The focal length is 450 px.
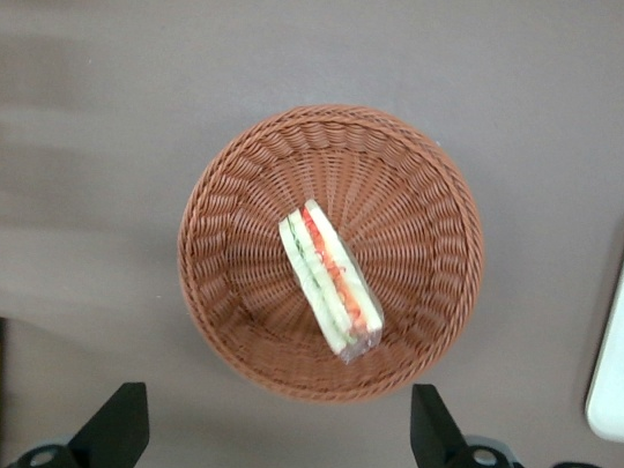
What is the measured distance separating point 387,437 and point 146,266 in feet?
1.108

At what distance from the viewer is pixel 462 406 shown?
0.506 metres

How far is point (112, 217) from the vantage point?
48.5 centimetres

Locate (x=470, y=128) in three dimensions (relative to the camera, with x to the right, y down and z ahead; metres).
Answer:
(0.164, -0.108, 0.463)

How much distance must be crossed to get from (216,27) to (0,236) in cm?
32.5

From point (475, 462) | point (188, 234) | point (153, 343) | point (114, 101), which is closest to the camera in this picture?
point (475, 462)

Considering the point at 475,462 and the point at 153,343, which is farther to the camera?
the point at 153,343

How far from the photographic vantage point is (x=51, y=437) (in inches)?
20.59

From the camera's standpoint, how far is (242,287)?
1.574 ft

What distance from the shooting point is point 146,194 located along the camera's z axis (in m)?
0.480

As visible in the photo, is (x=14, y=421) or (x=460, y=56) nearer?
(x=460, y=56)

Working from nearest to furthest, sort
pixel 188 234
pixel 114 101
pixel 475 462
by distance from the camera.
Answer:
pixel 475 462
pixel 188 234
pixel 114 101

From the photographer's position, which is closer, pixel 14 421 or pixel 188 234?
pixel 188 234

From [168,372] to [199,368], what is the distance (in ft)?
0.120

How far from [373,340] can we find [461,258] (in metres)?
0.135

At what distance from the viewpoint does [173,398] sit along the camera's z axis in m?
0.512

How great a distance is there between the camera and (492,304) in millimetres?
489

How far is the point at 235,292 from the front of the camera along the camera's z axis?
480 mm

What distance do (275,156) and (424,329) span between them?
0.233 m

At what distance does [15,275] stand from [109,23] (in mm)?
289

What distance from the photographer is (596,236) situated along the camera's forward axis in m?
0.475

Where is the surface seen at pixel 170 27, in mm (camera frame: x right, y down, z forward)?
(-143, -208, 457)

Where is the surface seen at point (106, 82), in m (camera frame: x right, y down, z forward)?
(-0.211, -0.156, 0.465)
